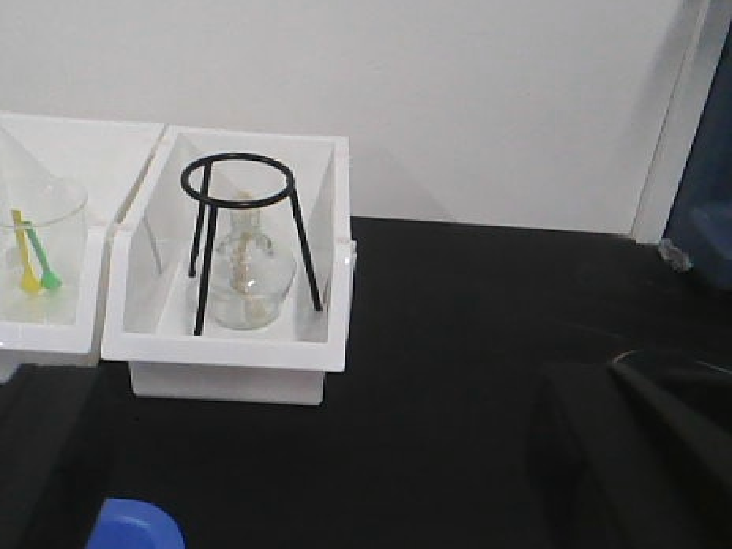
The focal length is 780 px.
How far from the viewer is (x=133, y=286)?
1.667ft

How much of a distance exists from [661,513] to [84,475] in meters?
0.066

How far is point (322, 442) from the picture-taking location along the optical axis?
52.1 cm

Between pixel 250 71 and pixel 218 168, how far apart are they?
0.490 feet

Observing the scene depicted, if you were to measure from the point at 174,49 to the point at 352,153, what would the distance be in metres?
0.189

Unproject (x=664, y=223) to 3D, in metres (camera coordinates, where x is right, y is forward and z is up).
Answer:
(0.283, 0.761, 0.050)

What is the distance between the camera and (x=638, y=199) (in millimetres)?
767

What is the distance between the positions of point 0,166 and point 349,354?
33.5 centimetres

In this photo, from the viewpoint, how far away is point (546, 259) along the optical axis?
73.4cm

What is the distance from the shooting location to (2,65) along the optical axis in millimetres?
680

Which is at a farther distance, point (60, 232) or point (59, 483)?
point (60, 232)

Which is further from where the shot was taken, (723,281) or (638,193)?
(638,193)

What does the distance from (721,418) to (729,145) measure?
0.819 feet

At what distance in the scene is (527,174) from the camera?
2.463 feet

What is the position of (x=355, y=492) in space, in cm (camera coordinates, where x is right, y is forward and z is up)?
(-0.7, 49.2, -13.3)

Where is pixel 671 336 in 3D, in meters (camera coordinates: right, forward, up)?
(0.245, 0.655, -0.049)

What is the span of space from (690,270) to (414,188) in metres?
0.260

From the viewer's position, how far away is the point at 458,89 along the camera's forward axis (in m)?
0.700

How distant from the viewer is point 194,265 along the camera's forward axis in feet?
1.890

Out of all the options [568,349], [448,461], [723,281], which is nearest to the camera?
[448,461]

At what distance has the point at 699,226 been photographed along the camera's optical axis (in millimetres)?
715

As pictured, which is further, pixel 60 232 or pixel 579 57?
pixel 579 57

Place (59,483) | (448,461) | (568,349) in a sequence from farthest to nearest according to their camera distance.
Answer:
(568,349)
(448,461)
(59,483)
